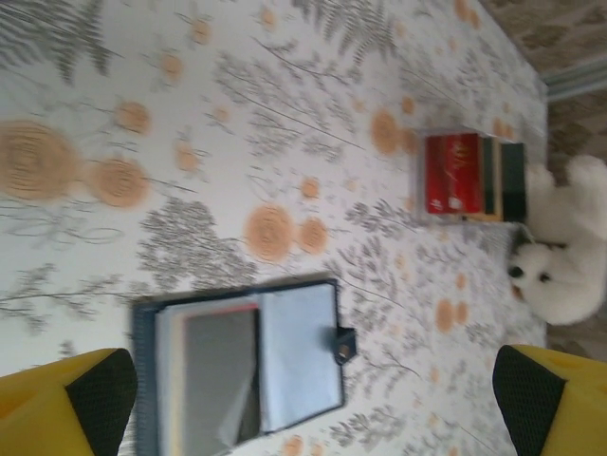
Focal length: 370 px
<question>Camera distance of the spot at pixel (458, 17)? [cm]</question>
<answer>~48.4 centimetres</answer>
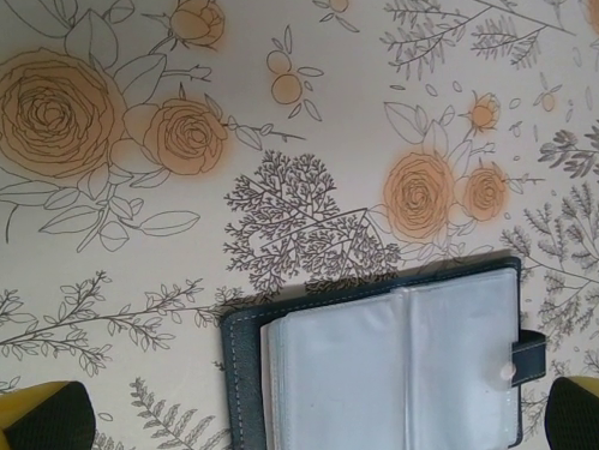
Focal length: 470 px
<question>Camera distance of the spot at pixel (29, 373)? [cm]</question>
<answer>~14.9 centimetres</answer>
